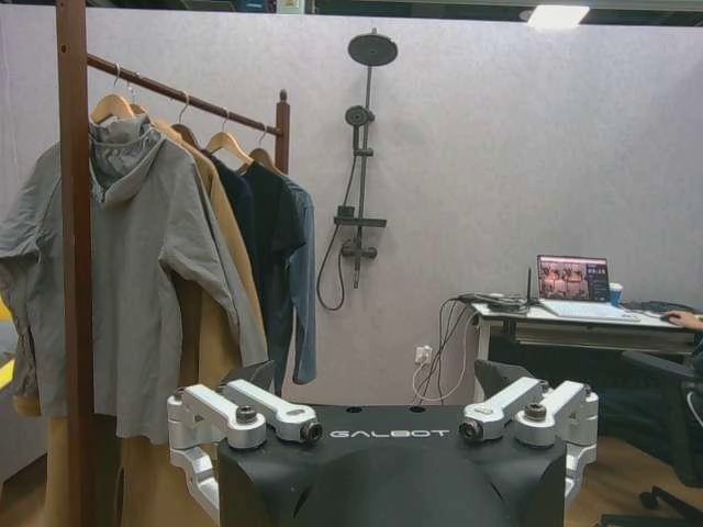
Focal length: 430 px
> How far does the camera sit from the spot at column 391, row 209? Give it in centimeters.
237.4 cm
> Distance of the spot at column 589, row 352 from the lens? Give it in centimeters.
213.8 cm
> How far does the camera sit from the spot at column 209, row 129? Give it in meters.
2.366 m
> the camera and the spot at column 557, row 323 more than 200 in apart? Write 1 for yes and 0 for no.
0
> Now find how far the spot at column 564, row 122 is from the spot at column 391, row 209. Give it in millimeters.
1015 mm
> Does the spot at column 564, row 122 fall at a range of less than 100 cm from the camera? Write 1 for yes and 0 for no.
0
